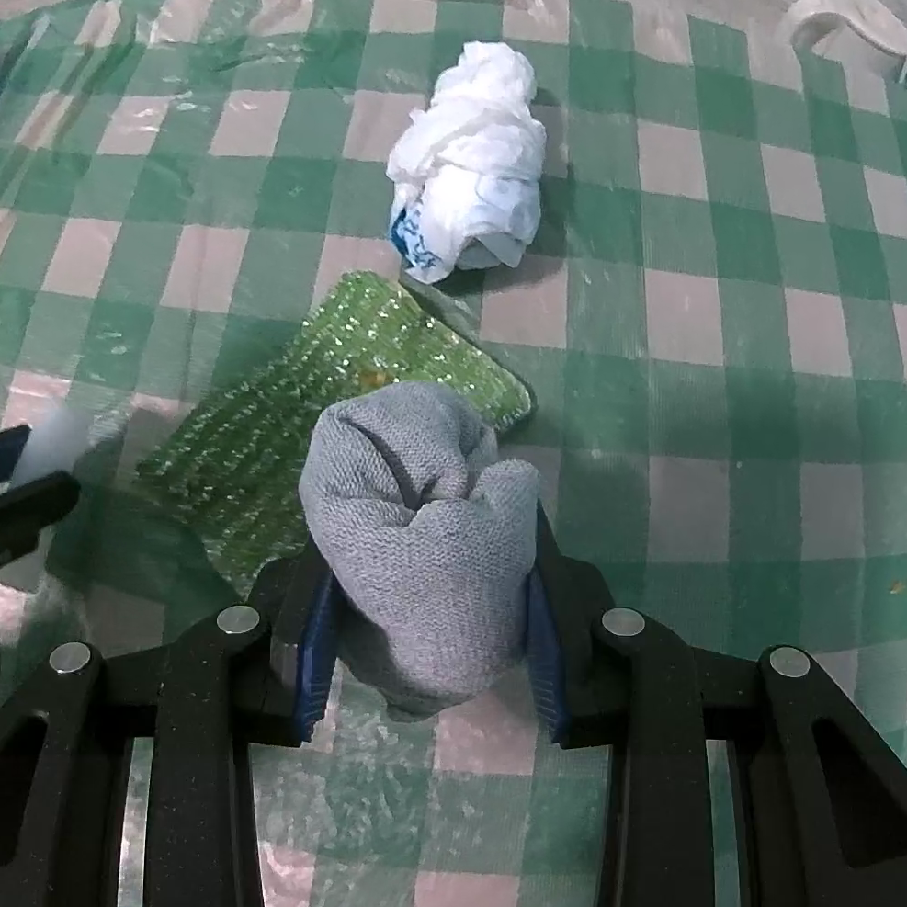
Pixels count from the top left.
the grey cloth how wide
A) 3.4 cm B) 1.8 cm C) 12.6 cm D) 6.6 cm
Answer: A
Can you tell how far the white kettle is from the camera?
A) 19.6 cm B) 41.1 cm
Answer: B
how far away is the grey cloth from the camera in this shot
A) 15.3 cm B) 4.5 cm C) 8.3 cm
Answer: C
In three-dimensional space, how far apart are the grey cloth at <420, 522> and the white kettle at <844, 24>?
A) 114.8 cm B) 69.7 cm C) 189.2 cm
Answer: B
